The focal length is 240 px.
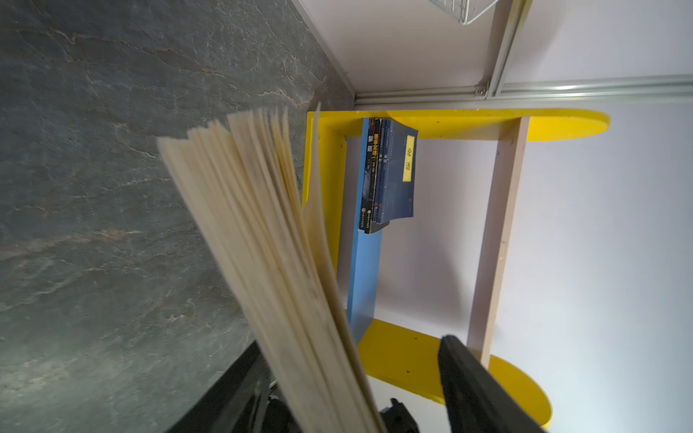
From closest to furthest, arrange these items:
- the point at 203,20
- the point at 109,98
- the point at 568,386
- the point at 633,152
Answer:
the point at 109,98 < the point at 203,20 < the point at 633,152 < the point at 568,386

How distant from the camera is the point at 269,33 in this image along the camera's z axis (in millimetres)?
403

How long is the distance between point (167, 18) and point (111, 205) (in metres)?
0.198

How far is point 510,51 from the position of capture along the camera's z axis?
49.0 cm

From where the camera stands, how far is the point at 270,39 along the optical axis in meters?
0.408

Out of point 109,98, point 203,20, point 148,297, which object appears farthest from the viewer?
point 203,20

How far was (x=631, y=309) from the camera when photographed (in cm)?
56.3

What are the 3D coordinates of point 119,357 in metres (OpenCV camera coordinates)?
(-0.250, 0.145, 0.262)

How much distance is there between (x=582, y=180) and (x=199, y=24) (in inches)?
32.32

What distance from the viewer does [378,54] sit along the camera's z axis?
604mm

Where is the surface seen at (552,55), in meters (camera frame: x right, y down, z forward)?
(0.429, -0.314, 0.516)

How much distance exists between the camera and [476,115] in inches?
16.10

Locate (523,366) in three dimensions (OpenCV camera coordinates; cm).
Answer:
(45.2, 37.5, 63.5)

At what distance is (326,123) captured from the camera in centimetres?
55.2

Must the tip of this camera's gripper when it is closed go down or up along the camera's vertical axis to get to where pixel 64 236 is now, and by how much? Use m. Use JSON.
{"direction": "up", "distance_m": 0.032}

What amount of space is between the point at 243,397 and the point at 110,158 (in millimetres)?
276

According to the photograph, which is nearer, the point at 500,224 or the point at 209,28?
the point at 209,28

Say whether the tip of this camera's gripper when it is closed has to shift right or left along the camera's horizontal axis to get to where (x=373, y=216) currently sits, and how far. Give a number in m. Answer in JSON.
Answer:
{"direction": "right", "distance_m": 0.046}

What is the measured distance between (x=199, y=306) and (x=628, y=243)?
2.924 ft

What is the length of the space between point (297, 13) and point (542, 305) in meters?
0.841

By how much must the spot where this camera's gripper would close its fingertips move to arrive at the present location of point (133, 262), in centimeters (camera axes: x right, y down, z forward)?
(-23.6, -0.1, 17.0)

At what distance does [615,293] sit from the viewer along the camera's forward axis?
573 mm

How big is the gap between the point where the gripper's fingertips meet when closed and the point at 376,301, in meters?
0.686

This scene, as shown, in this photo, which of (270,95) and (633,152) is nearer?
(270,95)

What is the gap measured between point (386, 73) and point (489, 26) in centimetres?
25.9

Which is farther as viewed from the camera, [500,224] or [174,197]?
[500,224]

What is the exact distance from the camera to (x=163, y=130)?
276mm
